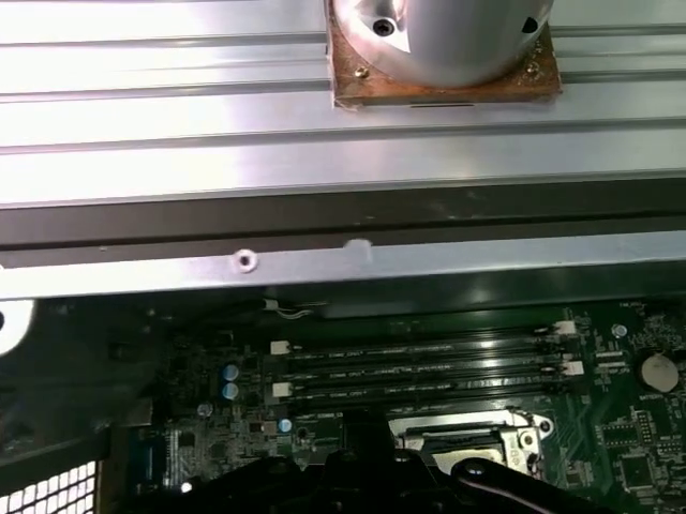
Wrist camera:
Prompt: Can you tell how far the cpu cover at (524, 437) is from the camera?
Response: 21.4 cm

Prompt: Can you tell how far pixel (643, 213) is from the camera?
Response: 9.1 cm

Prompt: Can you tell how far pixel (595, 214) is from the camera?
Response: 9.0 cm

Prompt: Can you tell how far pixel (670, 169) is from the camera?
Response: 28.4 cm

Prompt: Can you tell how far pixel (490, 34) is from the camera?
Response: 24.9 cm

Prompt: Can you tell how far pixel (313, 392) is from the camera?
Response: 22.0 cm

